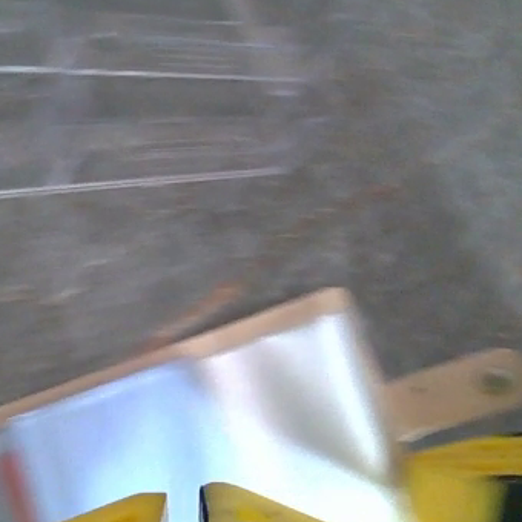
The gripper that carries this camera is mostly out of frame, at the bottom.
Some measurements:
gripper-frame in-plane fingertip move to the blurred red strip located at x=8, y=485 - left 40mm, then down 27mm
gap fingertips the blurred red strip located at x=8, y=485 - 60mm
